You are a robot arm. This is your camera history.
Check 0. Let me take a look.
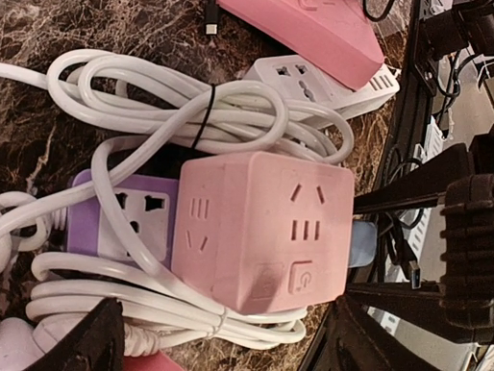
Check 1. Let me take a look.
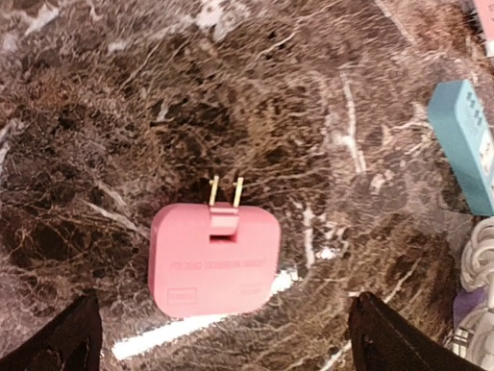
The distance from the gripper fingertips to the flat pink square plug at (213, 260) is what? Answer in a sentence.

Measured at the fingertips, my distance to the flat pink square plug at (213, 260) is 2.3 inches.

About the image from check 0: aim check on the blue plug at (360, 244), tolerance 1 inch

no

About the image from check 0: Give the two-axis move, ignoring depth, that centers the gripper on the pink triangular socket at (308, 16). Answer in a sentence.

Along its own axes, the gripper should go toward the pink triangular socket at (308, 16) by 2.1 inches to the right and 3.1 inches up.

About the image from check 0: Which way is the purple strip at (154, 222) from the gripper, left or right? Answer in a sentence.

Relative to my fingers, the purple strip at (154, 222) is on my left.

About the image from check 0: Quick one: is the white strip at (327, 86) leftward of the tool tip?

no

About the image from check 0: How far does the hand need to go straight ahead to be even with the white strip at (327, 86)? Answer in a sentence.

The white strip at (327, 86) lies ahead of the gripper tips, along the gripper axis, by 6.1 inches.

